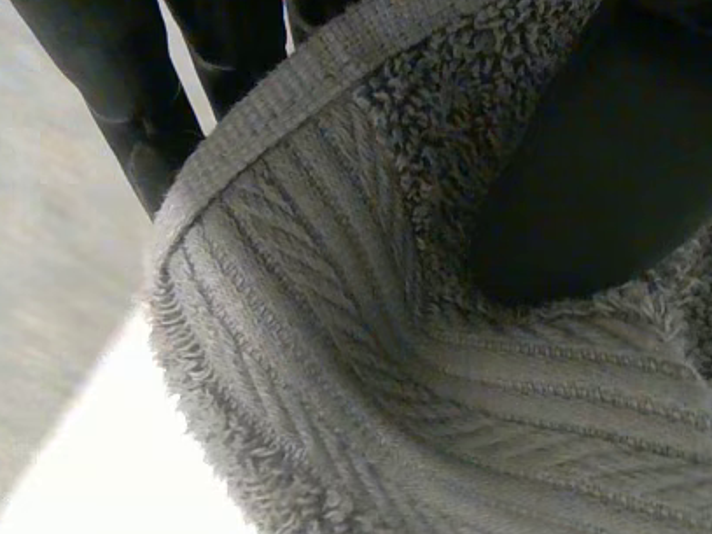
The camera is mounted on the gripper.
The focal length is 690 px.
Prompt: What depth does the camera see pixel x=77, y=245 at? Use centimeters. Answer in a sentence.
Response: Its depth is about 59.7 cm.

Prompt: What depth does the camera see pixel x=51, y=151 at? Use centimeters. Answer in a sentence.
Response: Its depth is about 57.6 cm.

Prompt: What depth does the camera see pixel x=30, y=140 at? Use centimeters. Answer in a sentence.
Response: Its depth is about 56.8 cm.

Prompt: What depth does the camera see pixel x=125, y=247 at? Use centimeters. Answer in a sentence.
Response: Its depth is about 61.5 cm.

